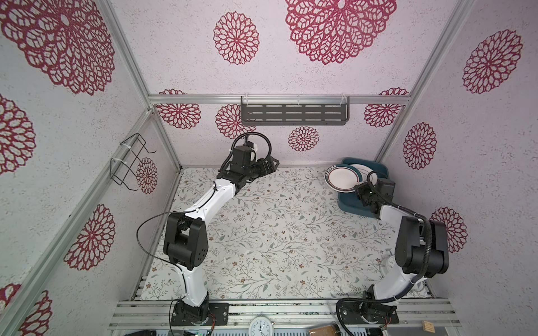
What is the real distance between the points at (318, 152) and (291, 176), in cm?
21.8
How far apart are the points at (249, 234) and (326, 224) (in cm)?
37.0
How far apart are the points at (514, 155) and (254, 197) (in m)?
0.928
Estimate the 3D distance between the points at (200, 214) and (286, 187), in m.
0.685
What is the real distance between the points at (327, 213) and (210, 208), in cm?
67.3
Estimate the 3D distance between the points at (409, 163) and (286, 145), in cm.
62.2
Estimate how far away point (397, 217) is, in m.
0.611
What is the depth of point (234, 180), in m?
0.651
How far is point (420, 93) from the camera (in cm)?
92.1
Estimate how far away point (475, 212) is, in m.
0.686
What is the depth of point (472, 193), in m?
0.697
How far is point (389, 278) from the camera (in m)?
0.595
